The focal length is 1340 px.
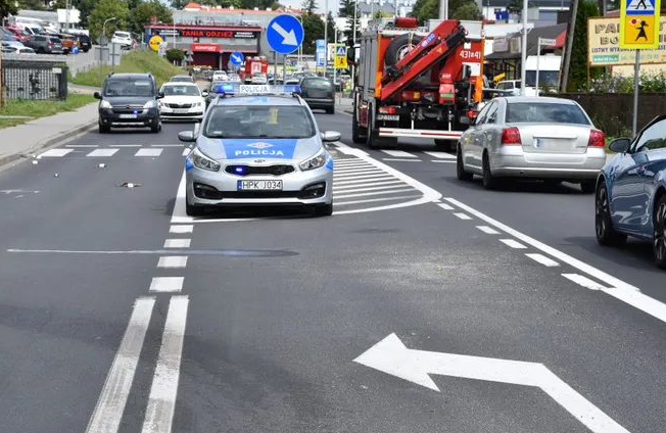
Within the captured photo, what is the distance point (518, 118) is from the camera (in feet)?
70.6

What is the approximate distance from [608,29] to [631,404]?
41.0m

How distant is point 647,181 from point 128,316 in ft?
18.3

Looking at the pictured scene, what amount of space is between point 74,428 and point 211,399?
823 mm

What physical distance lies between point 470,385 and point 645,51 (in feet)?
142

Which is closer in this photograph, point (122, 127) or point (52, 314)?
point (52, 314)

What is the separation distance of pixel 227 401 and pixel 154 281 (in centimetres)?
437

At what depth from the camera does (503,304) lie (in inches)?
381

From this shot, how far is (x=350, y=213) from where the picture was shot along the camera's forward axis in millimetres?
17314

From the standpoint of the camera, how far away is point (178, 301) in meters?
9.66

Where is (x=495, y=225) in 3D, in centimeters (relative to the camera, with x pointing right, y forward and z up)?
(192, 1579, -10)

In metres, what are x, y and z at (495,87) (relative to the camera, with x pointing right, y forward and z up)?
(8.25, 67.68, 6.54)

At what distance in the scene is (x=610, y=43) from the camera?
46.1 m

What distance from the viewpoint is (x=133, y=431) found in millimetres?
5936

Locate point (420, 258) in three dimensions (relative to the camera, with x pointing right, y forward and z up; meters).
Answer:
(0.81, 12.44, -0.39)

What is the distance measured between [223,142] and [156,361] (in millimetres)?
9638

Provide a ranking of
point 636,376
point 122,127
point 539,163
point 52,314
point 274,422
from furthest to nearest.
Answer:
point 122,127, point 539,163, point 52,314, point 636,376, point 274,422

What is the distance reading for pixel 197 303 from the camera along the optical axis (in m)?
9.57

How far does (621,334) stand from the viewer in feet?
27.9

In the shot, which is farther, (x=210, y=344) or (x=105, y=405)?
(x=210, y=344)

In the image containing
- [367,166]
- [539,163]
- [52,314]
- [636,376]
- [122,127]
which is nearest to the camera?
[636,376]

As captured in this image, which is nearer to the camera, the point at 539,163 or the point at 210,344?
the point at 210,344

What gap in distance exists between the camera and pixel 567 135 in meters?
20.9
